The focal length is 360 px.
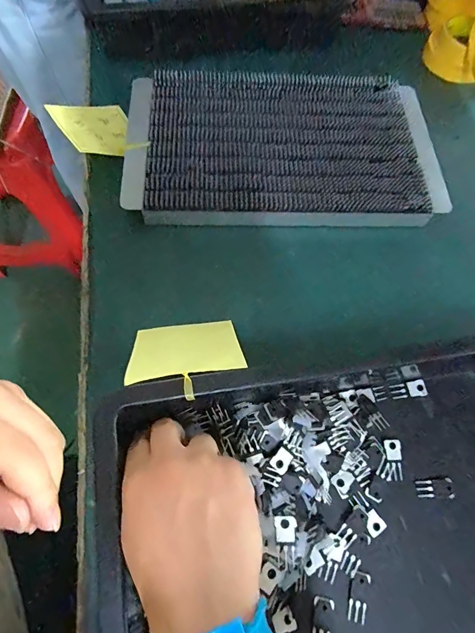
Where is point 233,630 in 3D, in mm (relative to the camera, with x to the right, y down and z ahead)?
(-2, 142, 163)

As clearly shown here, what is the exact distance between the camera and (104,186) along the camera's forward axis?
0.410 m

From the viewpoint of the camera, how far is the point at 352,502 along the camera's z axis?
31.2 centimetres

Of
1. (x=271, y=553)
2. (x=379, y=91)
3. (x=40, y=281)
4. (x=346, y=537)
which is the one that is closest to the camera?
(x=271, y=553)

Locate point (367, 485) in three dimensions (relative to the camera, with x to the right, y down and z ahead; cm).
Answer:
(11.4, 14.9, 31.6)

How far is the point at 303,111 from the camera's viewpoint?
0.464 meters

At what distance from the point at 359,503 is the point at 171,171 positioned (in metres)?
0.381

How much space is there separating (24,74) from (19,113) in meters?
0.283

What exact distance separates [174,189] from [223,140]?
0.093 m

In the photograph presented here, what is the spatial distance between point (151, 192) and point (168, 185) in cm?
2.0

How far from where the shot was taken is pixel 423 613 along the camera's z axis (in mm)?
284

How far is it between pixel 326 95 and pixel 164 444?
1.549ft

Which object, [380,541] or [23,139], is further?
[23,139]

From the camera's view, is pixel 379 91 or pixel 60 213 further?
pixel 60 213

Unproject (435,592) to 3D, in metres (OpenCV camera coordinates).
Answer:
(0.160, 0.223, 0.291)

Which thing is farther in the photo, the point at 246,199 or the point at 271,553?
the point at 246,199

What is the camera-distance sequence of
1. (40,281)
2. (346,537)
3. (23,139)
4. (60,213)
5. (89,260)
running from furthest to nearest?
(40,281) > (60,213) > (23,139) > (89,260) > (346,537)

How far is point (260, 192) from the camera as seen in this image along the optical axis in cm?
41.0

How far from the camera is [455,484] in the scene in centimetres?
32.1

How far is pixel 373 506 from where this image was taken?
31.2cm

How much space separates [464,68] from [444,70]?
0.091ft

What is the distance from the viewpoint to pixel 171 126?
0.430 m

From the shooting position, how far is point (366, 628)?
27.9 cm
